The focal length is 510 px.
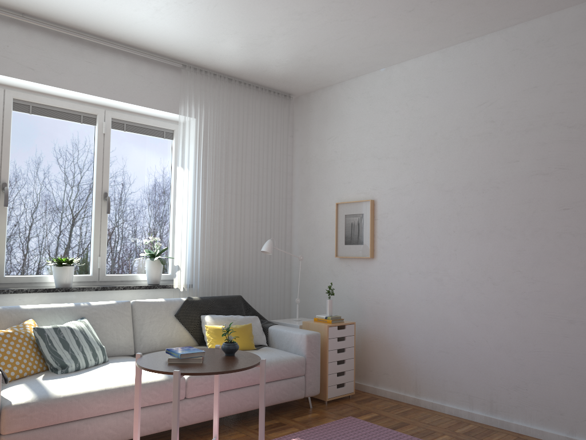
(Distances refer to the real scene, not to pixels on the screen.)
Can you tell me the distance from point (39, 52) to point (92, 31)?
43cm

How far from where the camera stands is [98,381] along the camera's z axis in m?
2.96

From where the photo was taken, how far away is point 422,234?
420 centimetres

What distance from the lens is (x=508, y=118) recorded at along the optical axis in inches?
146

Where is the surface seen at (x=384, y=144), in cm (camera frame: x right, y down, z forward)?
(82, -75, 454)

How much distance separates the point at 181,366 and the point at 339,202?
2860mm

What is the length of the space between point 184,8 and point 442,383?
134 inches

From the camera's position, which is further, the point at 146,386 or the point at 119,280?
the point at 119,280

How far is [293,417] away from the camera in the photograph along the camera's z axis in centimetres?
378

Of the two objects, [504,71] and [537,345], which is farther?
[504,71]

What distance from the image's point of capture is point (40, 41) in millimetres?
3777

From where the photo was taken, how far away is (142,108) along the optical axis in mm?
4361

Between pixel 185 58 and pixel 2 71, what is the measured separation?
1448 millimetres

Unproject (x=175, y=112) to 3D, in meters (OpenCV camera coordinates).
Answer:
(-1.04, -1.03, 4.52)

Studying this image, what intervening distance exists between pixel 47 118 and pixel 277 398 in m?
2.82

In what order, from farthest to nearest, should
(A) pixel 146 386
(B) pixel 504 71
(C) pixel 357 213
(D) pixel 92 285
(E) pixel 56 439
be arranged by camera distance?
(C) pixel 357 213
(D) pixel 92 285
(B) pixel 504 71
(A) pixel 146 386
(E) pixel 56 439

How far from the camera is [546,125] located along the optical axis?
350cm

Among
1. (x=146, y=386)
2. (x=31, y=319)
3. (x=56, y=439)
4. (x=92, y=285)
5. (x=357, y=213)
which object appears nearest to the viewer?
(x=56, y=439)

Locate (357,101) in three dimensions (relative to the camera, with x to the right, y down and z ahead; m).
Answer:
(0.61, -1.20, 4.80)

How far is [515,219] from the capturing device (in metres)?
3.63

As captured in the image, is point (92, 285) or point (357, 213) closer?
point (92, 285)

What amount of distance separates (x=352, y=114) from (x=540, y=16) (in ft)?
5.82

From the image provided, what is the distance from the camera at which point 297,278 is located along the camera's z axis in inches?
209
